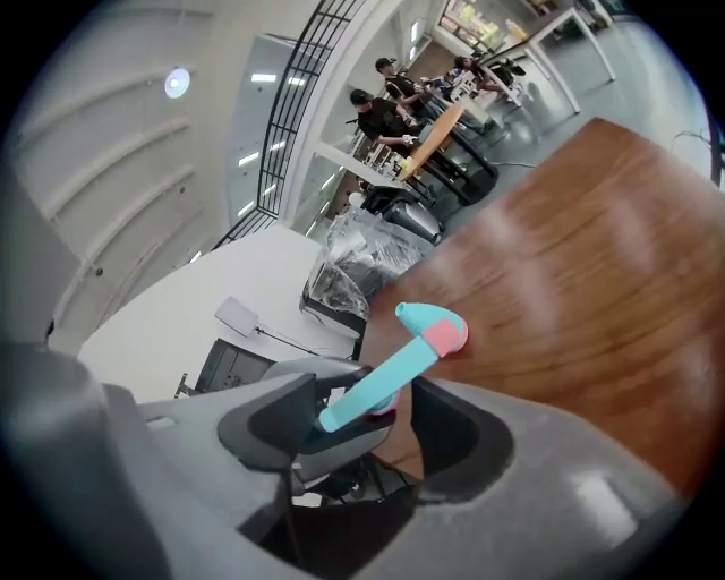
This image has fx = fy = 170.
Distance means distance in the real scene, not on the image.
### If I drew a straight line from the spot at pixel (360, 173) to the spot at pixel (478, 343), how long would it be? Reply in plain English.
About 3.97 m.

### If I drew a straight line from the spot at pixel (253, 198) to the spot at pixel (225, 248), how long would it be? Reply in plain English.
About 5.28 m.

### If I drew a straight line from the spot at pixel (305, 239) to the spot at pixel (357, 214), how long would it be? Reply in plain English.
About 1.97 m.

